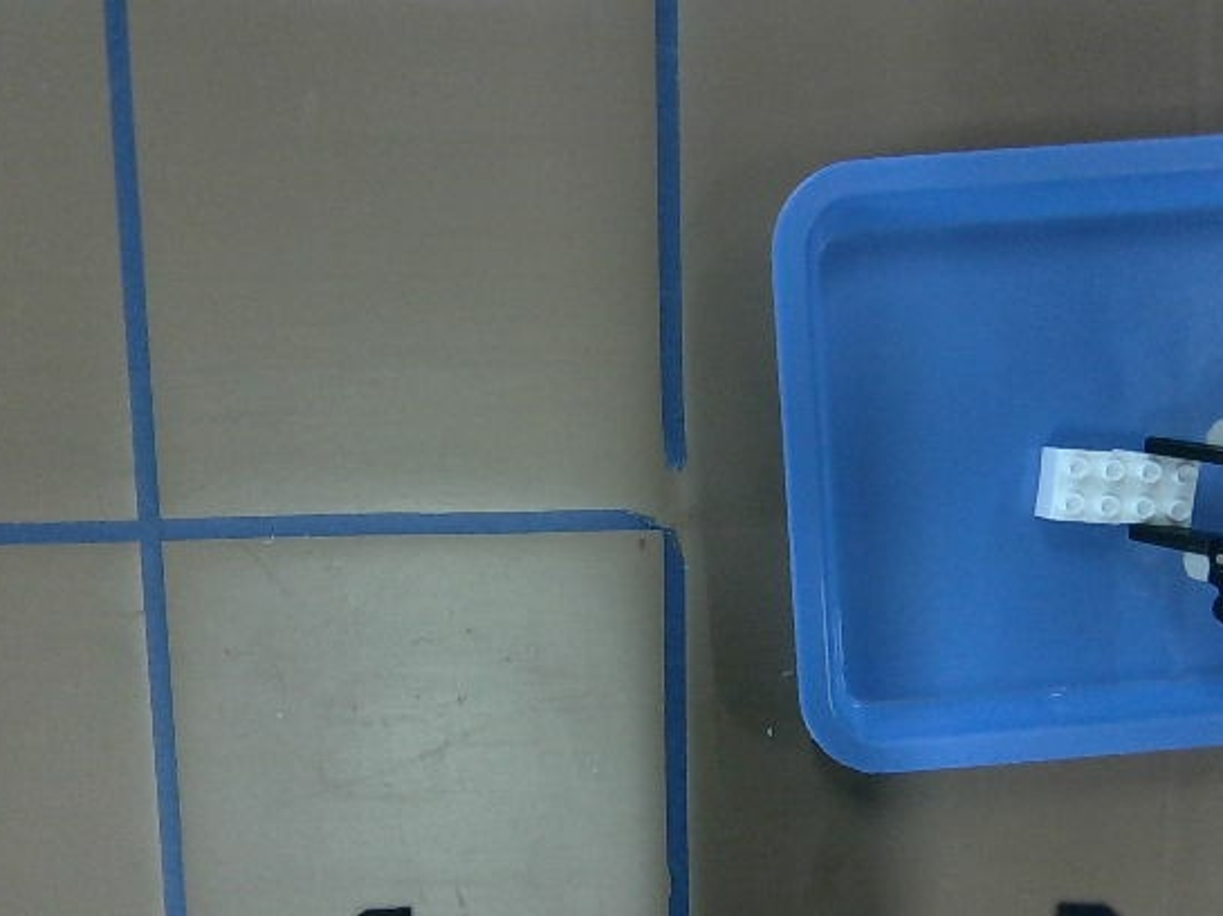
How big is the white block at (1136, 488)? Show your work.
True span ≈ 6.8 cm
Edge pixels: (1039, 482), (1194, 492)
Span in the image = √((1194 − 1039)² + (492 − 482)²) = 155 px
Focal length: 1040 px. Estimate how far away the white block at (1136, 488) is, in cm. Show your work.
Distance = focal length × true span ÷ span in the image = 1040 × 6.8 ÷ 155 = 45.6 cm
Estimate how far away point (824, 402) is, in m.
0.48
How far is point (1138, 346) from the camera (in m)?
0.48
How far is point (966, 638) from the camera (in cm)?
49.0
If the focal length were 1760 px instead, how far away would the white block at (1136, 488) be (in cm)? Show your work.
Distance = focal length × true span ÷ span in the image = 1760 × 6.8 ÷ 155 = 77.2 cm
